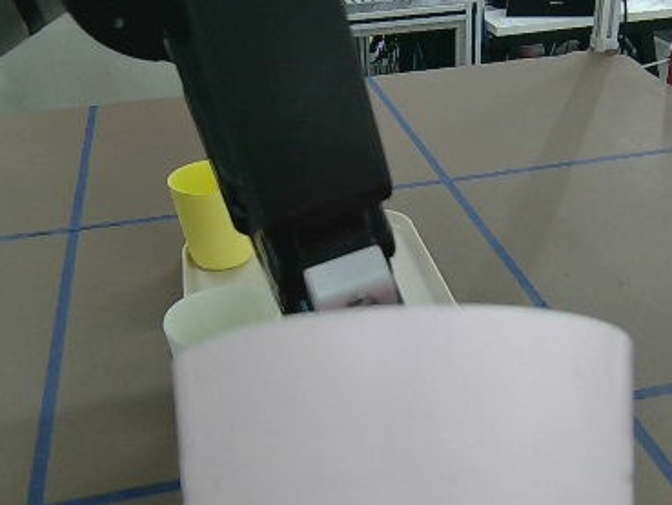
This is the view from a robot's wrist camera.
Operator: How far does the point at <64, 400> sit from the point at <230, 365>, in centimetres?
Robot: 51
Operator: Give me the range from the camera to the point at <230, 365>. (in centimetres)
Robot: 16
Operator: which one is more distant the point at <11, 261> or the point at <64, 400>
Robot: point at <11, 261>
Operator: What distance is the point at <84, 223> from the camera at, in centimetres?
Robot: 90
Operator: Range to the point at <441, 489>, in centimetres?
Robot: 15
